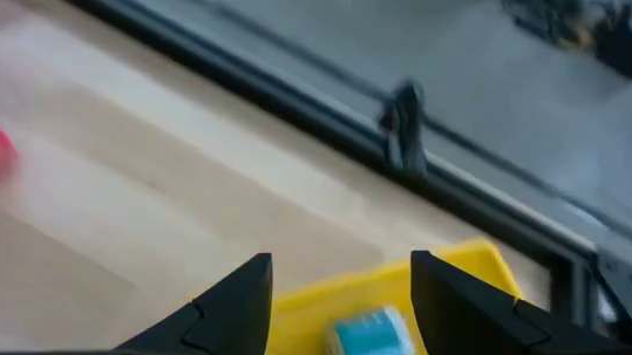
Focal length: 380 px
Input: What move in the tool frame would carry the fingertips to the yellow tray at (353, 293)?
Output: 1.1 centimetres right, 6.2 centimetres down and 8.4 centimetres forward.
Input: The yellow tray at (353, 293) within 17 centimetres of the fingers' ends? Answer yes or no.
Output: Yes.
